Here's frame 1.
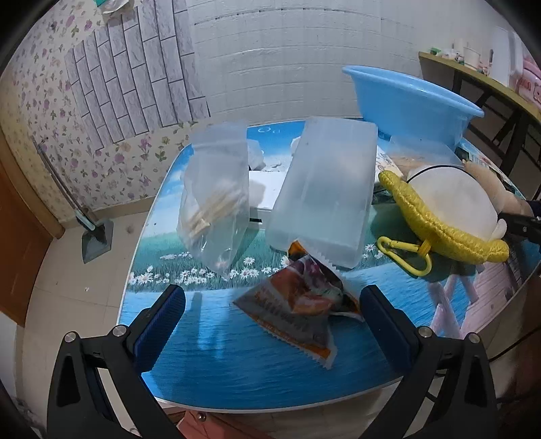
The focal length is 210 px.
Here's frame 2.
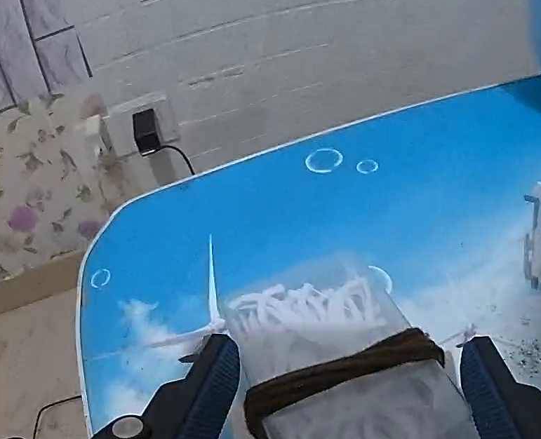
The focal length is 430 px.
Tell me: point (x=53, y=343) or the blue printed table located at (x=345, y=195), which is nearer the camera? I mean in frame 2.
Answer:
blue printed table located at (x=345, y=195)
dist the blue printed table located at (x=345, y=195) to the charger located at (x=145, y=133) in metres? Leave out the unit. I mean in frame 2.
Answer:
0.526
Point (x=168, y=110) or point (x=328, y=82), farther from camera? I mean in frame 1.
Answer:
point (x=168, y=110)
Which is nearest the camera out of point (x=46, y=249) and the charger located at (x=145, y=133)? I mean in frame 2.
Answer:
charger located at (x=145, y=133)
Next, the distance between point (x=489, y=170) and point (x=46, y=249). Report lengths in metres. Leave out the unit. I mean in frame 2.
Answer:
0.843
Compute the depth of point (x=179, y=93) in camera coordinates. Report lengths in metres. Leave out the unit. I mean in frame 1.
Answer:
0.398
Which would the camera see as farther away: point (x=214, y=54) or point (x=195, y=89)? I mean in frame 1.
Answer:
point (x=195, y=89)
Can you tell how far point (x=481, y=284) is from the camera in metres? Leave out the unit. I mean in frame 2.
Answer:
0.146
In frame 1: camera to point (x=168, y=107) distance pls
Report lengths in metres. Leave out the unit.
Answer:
0.422
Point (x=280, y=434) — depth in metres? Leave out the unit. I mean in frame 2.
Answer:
0.106
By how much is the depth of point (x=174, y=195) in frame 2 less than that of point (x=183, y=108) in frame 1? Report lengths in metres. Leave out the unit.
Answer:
0.220
